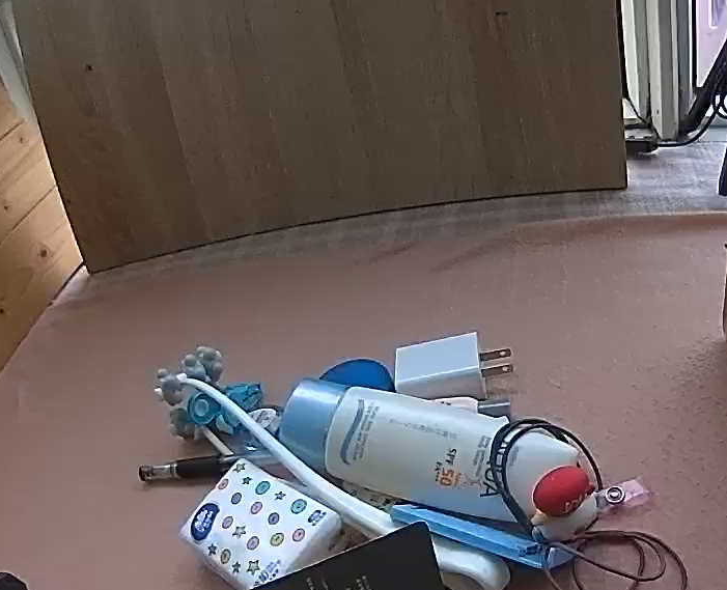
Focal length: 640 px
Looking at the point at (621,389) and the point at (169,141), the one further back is the point at (169,141).
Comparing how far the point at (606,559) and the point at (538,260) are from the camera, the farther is the point at (538,260).
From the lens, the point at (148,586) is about 31 centimeters away.
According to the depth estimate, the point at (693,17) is 48 centimeters from the camera.
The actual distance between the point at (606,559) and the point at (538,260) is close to 23 centimeters.
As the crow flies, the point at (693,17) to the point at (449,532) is 50 centimeters.
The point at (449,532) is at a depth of 24 centimeters.
